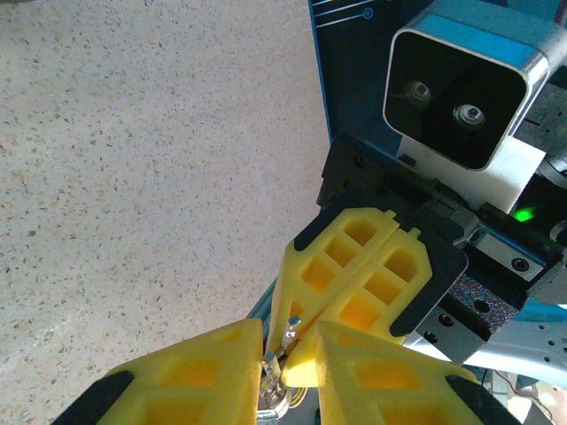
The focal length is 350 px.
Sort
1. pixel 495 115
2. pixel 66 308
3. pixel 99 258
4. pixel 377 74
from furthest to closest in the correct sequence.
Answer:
1. pixel 377 74
2. pixel 99 258
3. pixel 66 308
4. pixel 495 115

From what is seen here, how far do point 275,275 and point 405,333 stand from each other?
0.364m

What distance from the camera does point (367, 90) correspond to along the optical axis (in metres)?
0.647

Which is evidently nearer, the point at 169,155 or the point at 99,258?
the point at 99,258

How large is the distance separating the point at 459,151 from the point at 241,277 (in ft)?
0.999

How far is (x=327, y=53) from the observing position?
649mm

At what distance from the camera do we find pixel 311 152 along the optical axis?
588mm

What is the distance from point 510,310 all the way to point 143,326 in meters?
0.245

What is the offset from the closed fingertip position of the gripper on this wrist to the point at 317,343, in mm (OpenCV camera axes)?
(7, -2, -9)

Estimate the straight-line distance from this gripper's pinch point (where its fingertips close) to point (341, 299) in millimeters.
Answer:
27

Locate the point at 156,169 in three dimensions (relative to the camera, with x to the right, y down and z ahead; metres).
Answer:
(-0.104, -0.035, 0.283)

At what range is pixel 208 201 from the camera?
342 millimetres

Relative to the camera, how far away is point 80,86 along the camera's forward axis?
0.226 m

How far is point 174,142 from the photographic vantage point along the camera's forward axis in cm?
30.2

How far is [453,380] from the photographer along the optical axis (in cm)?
6.1

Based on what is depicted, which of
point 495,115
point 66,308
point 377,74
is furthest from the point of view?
point 377,74

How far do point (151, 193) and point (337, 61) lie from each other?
50.2 centimetres

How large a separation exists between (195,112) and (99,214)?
0.455 ft

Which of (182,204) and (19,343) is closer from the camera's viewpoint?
(19,343)

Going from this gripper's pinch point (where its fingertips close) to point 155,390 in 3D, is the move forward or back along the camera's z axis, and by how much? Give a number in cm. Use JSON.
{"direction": "back", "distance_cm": 3.5}

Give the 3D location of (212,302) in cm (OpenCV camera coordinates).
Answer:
(-7.1, 9.0, 34.5)

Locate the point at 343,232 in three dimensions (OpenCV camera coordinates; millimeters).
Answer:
(22, 8, 128)

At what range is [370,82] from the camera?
63.9 cm

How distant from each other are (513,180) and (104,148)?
24.3cm

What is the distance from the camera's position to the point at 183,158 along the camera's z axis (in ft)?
1.023

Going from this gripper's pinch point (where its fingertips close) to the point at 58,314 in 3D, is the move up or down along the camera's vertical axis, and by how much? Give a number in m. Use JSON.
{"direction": "down", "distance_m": 0.029}

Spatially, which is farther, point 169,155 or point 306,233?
point 169,155
